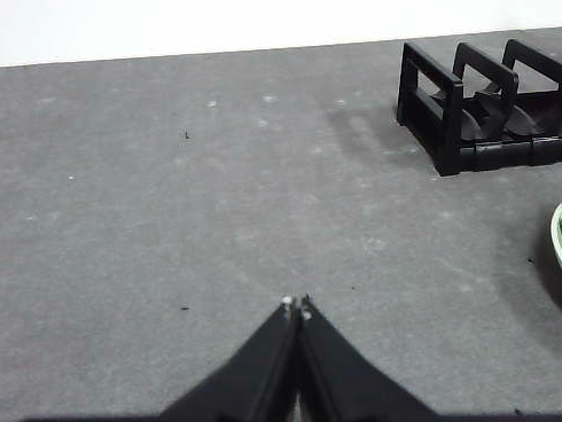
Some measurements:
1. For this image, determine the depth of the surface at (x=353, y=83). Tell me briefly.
The depth at the surface at (x=353, y=83) is 24.5 inches.
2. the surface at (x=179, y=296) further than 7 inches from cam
Yes
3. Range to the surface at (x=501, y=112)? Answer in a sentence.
In camera coordinates, the surface at (x=501, y=112) has a depth of 16.8 inches.
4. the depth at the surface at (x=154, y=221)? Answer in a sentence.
The surface at (x=154, y=221) lies at roughly 15.1 inches from the camera.
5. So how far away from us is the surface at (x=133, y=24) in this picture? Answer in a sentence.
The camera's distance to the surface at (x=133, y=24) comes out to 27.9 inches.
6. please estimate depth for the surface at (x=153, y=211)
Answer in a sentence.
Along the camera's viewing axis, the surface at (x=153, y=211) is 15.6 inches out.
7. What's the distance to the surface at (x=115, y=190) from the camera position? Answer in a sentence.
Looking through the camera, the surface at (x=115, y=190) is about 16.6 inches away.
